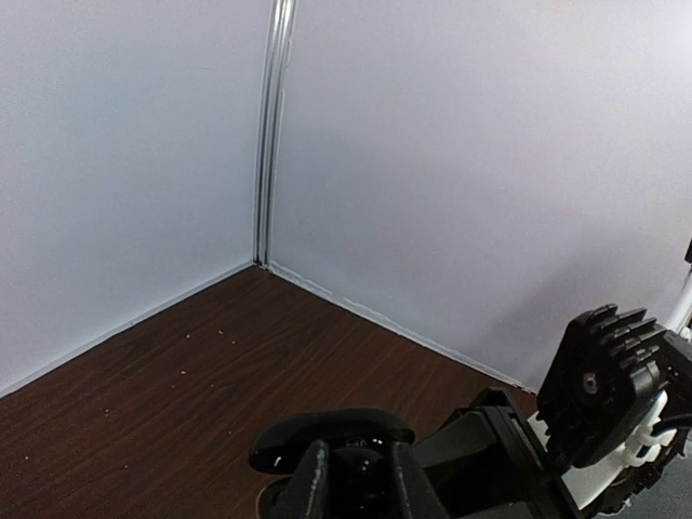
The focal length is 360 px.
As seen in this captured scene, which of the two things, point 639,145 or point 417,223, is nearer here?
point 639,145

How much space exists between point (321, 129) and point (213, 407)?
1.758 feet

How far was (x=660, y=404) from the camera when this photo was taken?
0.081 metres

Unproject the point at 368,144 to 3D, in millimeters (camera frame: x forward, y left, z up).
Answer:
(644, -24, 233)

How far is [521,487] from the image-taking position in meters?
0.113

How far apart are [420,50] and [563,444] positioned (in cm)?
61.0

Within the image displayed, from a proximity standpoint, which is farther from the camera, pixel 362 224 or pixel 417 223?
pixel 362 224

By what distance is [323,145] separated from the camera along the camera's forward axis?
0.692m

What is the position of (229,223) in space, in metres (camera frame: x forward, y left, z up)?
(0.754, 0.272, 0.103)

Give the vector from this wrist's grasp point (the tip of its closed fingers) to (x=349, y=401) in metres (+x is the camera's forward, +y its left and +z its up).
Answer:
(0.423, 0.009, -0.141)

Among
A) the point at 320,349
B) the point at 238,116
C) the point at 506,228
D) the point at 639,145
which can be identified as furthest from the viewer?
the point at 238,116

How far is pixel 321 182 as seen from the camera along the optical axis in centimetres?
72.5

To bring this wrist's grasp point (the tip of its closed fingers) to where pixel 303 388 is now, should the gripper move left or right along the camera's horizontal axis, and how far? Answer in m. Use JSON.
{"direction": "left", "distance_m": 0.079}

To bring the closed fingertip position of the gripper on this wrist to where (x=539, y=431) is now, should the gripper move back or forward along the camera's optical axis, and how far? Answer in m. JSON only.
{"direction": "forward", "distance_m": 0.047}

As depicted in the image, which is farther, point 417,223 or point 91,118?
point 417,223

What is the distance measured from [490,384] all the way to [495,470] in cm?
50.1

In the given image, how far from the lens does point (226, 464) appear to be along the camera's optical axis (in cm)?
38.8

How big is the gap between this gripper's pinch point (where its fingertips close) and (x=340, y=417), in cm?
1.5

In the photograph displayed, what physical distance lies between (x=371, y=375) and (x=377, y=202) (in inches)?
12.42

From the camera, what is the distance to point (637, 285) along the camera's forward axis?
47.3cm

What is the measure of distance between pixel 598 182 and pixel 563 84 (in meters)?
0.157

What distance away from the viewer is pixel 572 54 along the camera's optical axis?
412 mm

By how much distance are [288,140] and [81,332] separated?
55.7 centimetres

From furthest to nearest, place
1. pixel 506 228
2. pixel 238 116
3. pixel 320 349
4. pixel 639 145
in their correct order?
pixel 238 116, pixel 320 349, pixel 506 228, pixel 639 145

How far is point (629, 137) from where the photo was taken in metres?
0.411

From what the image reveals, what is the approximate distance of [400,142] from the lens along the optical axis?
61.1 cm

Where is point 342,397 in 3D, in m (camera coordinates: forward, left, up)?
(0.521, 0.019, -0.189)
